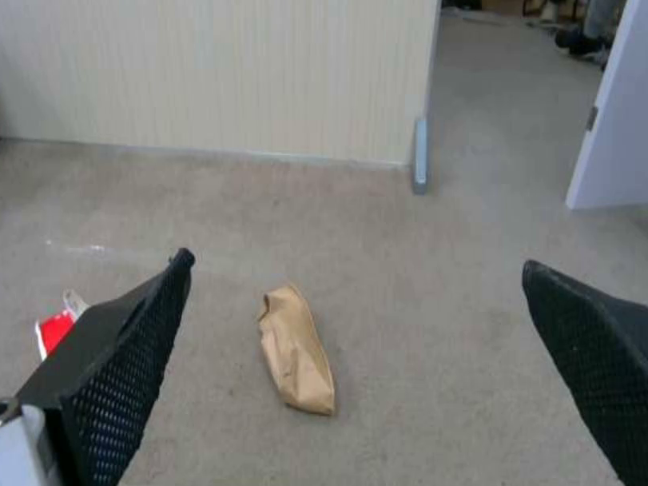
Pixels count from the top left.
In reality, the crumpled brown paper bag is 84 mm wide.
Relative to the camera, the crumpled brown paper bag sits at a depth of 559 mm.
